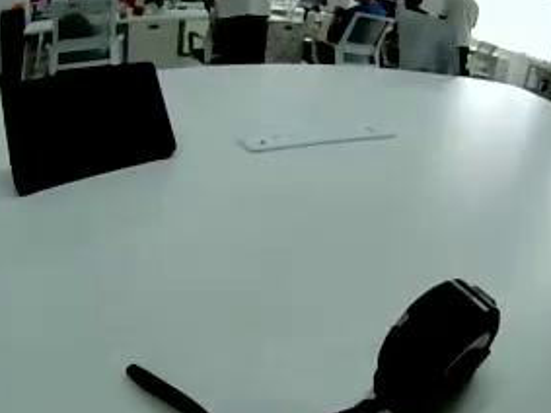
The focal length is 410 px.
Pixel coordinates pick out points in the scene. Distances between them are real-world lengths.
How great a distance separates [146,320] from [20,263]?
156 mm

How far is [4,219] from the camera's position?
0.406 m

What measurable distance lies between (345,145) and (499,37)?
6.129 m

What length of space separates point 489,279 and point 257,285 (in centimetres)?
23.8

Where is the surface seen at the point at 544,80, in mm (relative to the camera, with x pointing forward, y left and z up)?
(4382, -3415, 1720)

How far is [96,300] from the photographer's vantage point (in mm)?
320

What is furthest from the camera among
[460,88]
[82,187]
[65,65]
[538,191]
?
[65,65]

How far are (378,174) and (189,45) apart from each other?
3348mm

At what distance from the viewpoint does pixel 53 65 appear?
2.557 meters

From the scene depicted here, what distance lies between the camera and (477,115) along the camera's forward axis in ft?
3.303

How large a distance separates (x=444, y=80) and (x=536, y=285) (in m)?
1.241

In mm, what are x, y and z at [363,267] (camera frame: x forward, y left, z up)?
(387, -83, -59)

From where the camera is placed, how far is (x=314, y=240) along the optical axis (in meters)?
0.421

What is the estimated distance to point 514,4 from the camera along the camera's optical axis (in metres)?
4.932

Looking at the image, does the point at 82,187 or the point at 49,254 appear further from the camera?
the point at 82,187

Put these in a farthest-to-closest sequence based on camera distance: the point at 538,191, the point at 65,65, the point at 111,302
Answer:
the point at 65,65 → the point at 538,191 → the point at 111,302

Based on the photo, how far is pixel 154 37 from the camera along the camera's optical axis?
3229 mm

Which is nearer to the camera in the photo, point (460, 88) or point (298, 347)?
point (298, 347)

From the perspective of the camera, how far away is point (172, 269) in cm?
36.3

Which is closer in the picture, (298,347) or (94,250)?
(298,347)

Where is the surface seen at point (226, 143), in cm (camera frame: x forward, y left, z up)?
(62.7, 7.5, 9.6)

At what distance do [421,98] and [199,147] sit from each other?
2.363ft

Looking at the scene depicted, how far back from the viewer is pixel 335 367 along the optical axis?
28.2 cm
